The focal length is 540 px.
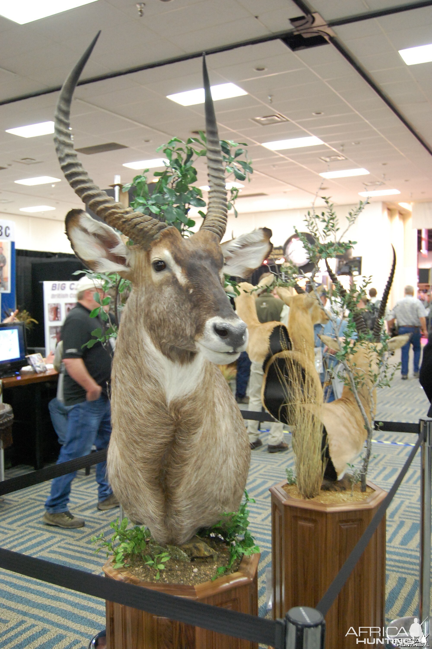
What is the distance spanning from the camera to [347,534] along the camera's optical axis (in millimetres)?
2182

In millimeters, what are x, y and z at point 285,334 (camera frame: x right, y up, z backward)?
(336, -49, -2637)

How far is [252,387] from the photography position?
5.83 meters

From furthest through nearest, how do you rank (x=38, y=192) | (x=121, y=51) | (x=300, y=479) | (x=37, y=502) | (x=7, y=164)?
(x=38, y=192) > (x=7, y=164) > (x=121, y=51) > (x=37, y=502) > (x=300, y=479)

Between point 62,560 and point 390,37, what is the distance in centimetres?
608

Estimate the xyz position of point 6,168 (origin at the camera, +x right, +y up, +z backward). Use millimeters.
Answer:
(-4457, 3325, -11562)

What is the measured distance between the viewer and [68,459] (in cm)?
399

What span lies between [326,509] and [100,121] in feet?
25.8

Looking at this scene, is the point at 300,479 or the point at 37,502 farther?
the point at 37,502

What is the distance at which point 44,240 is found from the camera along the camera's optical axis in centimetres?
1844

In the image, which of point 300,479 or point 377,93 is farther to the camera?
point 377,93

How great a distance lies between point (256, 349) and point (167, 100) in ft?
18.2

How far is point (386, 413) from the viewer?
289 inches

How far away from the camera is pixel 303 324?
266cm

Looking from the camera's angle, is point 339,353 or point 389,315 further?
point 389,315

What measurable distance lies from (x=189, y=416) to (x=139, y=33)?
211 inches

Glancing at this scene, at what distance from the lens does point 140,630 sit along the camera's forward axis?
1.57 meters

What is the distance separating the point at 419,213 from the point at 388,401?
33.4 feet

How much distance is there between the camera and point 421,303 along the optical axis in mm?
10945

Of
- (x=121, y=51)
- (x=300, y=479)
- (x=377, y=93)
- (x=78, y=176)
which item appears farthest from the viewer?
(x=377, y=93)

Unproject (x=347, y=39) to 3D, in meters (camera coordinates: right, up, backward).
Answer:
(1.47, 3.17, -6.04)

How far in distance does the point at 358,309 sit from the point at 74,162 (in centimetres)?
149

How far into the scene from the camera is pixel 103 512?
4180mm
